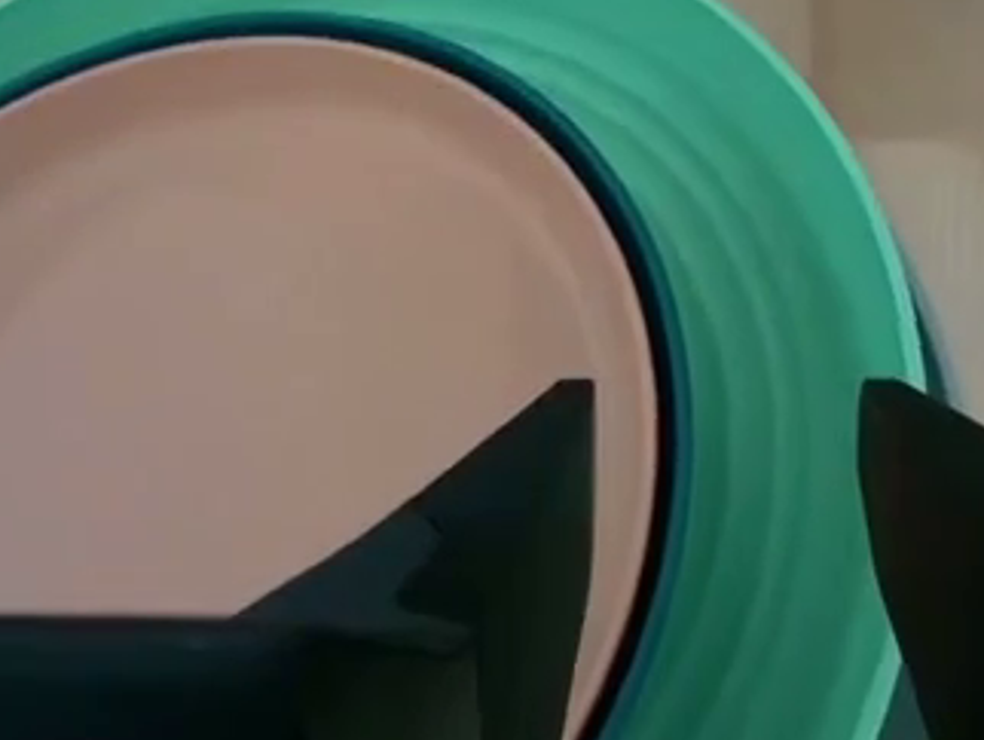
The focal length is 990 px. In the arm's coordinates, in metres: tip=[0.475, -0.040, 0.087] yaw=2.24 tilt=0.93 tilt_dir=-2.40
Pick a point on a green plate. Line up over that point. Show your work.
Green plate: at (762, 668)
Going straight down, the gripper lands at: (733, 576)
Error right in the picture: about 0.003 m
Error up in the picture: about -0.015 m
Picture right, in the arm's axes = (cos(yaw), sin(yaw)) = (cos(2.24), sin(2.24)) = (-0.620, 0.784)
Picture up, in the arm's axes = (-sin(yaw), cos(yaw)) = (-0.784, -0.620)
Move = error right * picture right + error up * picture up = 0.003 * (-0.620, 0.784) + (-0.015) * (-0.784, -0.620) = (0.010, 0.012) m
New position = tip + move = (0.475, -0.040) + (0.010, 0.012) = (0.485, -0.028) m
Length of the move = sqrt(0.010^2 + 0.012^2) = 0.016 m
Lined up before moving (within 0.02 m)? 0.016 < 0.02, so yes
